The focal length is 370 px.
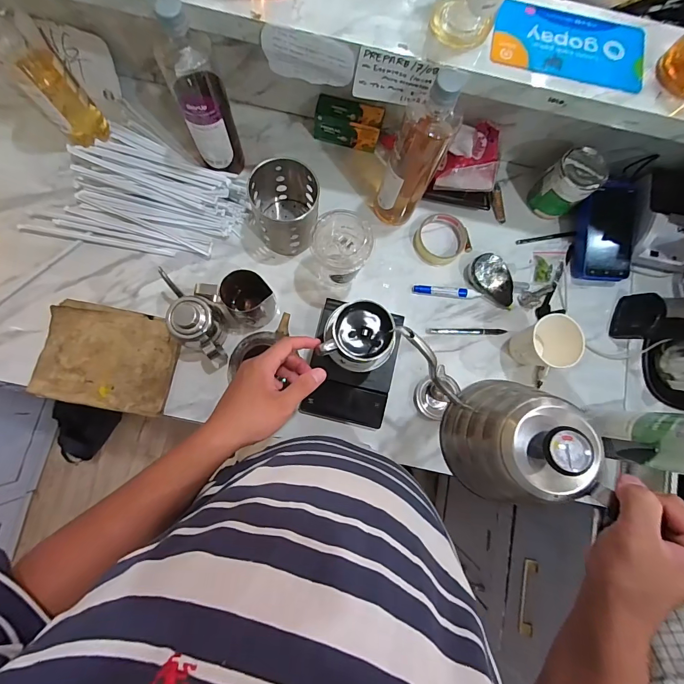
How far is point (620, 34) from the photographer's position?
44.0 cm

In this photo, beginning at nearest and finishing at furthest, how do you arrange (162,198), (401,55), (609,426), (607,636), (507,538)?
(607,636), (401,55), (609,426), (162,198), (507,538)

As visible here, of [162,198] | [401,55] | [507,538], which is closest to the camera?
[401,55]

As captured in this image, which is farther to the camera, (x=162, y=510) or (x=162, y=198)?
(x=162, y=198)

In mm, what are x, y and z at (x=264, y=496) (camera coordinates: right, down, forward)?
(-63, 124, 303)

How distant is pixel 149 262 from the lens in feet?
1.981

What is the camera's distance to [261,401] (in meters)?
0.384

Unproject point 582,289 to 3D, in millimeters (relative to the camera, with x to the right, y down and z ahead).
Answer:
(420, -93, 660)

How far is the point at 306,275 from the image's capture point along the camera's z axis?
0.628 meters

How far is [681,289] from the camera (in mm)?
670

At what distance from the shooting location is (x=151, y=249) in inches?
24.25

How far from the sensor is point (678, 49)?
41.9cm

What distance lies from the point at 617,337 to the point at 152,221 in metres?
0.817

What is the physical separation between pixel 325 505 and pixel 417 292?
423 mm

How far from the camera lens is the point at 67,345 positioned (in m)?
0.574

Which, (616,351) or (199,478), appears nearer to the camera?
(199,478)

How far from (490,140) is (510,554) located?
0.835 metres

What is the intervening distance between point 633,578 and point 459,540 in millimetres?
834

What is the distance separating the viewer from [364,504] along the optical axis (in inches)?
12.35

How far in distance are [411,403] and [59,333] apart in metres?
0.570

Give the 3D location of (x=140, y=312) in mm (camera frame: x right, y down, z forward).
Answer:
(-326, -49, 590)

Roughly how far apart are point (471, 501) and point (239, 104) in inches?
42.34
